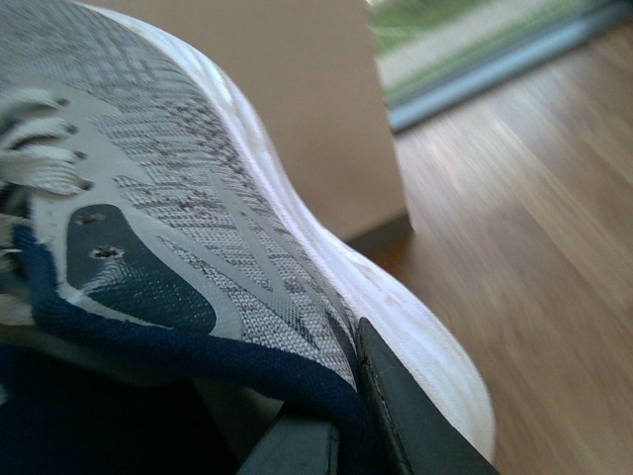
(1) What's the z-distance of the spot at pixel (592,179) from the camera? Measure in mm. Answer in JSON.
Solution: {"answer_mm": 652}
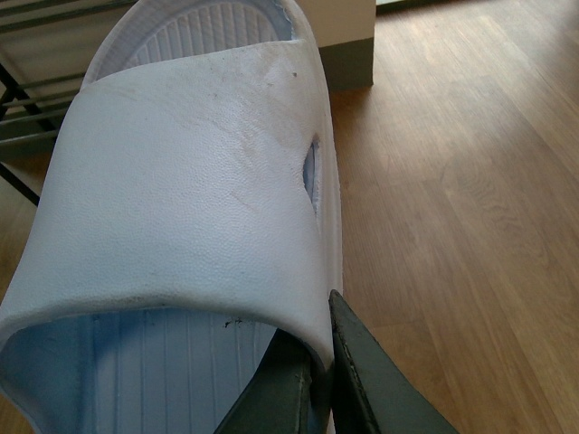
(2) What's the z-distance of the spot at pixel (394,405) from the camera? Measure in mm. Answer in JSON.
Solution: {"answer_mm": 60}
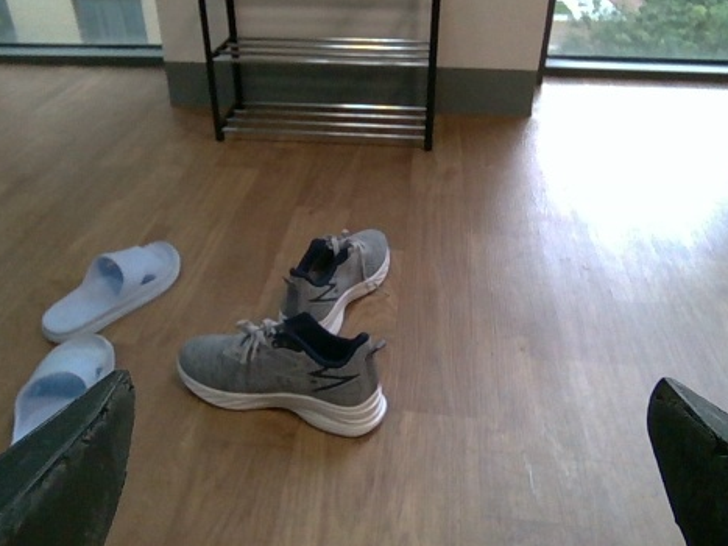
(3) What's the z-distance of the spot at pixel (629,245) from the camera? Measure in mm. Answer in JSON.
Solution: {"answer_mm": 1087}
